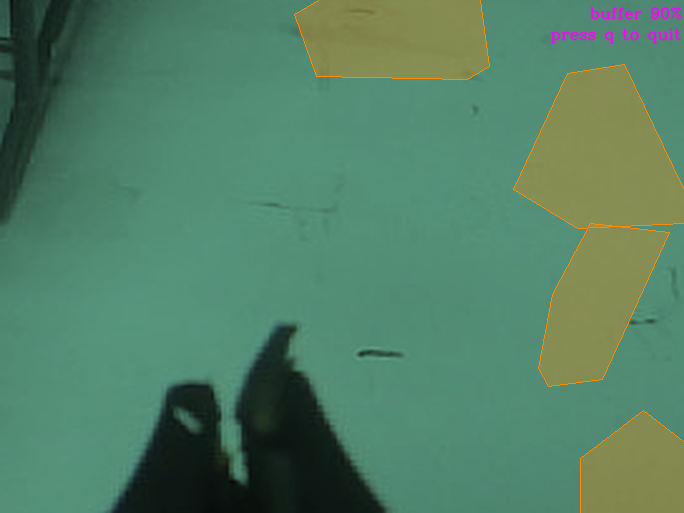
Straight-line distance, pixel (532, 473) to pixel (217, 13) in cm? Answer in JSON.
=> {"estimate_cm": 27.4}
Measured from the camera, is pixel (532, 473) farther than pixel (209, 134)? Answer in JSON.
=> {"estimate": false}
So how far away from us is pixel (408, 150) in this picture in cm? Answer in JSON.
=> {"estimate_cm": 51.8}
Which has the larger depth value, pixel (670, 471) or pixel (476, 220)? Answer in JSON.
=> {"estimate": "pixel (476, 220)"}
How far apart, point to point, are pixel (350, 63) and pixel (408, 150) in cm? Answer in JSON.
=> {"estimate_cm": 6.2}
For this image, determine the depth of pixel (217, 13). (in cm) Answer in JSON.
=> {"estimate_cm": 57.7}
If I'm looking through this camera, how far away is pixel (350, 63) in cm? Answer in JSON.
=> {"estimate_cm": 55.7}
